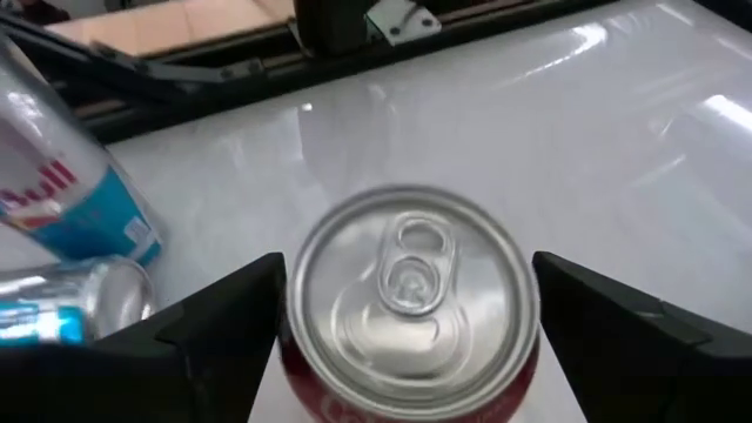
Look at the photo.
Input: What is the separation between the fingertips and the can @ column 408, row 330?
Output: 0.029 m.
